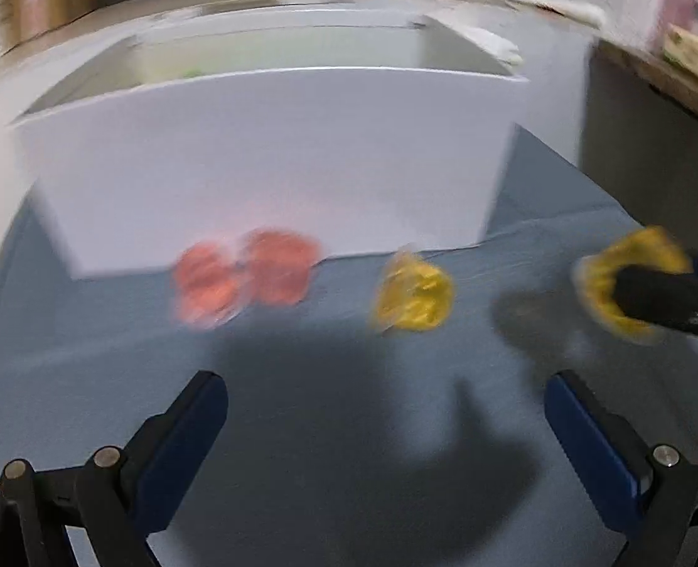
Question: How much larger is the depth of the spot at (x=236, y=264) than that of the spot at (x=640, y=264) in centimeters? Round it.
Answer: 13 cm

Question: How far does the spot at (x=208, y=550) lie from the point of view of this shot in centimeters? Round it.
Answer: 13 cm

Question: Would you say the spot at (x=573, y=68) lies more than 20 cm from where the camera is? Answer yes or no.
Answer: Yes

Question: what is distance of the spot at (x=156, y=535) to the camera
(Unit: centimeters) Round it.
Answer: 13 cm

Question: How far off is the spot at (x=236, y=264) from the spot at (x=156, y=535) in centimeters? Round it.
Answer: 16 cm

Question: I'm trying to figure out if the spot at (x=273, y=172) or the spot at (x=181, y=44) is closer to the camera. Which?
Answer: The spot at (x=273, y=172)

